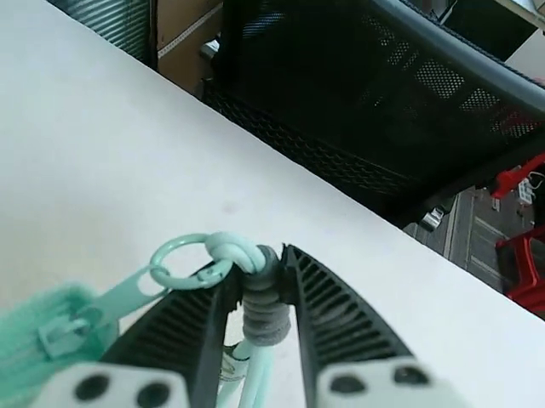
[request] distance camera pixel [80, 110]
In mm, please. Just the number.
[reply] 379
[request] Give an estimate of the distance between pixel [229, 261] and pixel [80, 110]. In mm, please. Just the number.
[reply] 330
[request] Please tell me the depth of pixel [456, 235] as seen from the camera. In mm, please. Just the number.
[reply] 1601
[request] Is pixel [476, 235] or pixel [100, 130] the nearer one?
[reply] pixel [100, 130]
[request] How far off is pixel [476, 235] from pixel [18, 263]? In mm, please. Just the number.
[reply] 1709
[request] ok so pixel [480, 379] and pixel [18, 263], which one is further away from the camera in this shot
[reply] pixel [480, 379]
